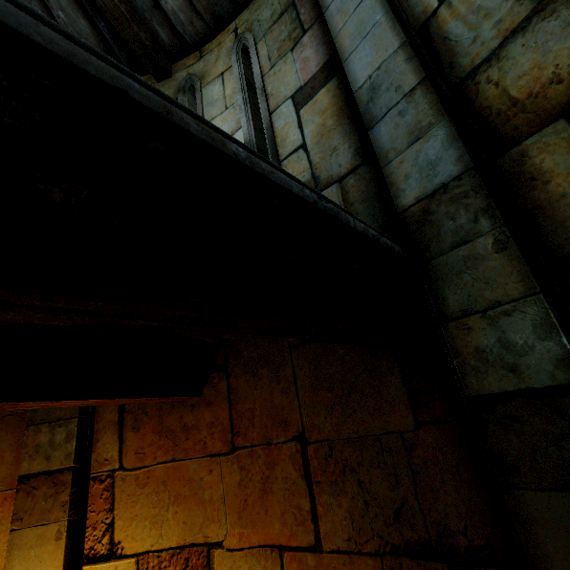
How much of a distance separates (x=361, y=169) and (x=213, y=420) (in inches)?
92.4

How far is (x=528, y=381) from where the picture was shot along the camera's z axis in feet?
4.29

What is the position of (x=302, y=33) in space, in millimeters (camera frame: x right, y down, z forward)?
(192, -2634, 3160)

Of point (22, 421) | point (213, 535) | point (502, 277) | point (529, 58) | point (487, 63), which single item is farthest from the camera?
point (22, 421)

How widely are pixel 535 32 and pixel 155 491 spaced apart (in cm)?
391

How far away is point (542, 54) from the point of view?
4.82 feet

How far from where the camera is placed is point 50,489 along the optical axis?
101 inches

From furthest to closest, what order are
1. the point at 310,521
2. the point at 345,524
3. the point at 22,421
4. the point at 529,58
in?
the point at 22,421 > the point at 310,521 > the point at 345,524 > the point at 529,58

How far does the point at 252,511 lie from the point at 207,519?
405 mm

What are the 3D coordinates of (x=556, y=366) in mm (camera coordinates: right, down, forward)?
(1120, 336, 1241)

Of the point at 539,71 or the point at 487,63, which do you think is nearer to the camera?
the point at 539,71

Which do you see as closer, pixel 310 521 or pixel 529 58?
pixel 529 58

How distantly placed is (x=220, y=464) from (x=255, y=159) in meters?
2.39

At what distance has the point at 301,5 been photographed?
3.26 m

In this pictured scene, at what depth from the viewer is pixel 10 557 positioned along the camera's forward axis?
2410mm

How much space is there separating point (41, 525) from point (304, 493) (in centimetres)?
212

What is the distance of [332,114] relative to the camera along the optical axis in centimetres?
265

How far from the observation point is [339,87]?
265 cm

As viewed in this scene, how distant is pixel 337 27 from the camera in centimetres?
260

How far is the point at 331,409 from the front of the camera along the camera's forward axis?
2.11m

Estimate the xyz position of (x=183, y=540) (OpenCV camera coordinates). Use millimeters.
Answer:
(-763, 1929, 2362)

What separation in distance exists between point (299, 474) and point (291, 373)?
674 mm

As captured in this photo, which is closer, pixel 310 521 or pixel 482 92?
pixel 482 92
